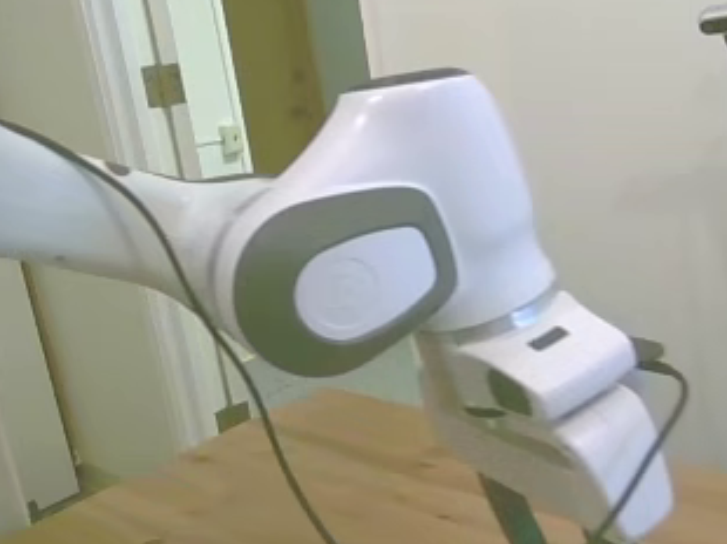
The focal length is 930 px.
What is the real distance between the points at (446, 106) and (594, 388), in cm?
16.3
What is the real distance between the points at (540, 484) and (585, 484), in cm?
5.0
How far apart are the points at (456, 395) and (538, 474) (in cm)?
6.7
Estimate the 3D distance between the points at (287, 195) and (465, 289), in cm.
10.6
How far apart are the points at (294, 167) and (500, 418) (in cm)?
19.1
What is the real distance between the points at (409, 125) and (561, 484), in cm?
21.1
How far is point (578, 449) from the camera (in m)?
0.464
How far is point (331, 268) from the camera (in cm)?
43.2
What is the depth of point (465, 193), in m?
0.472
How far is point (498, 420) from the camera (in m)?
0.547
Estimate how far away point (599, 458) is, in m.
0.466
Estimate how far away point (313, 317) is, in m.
0.432
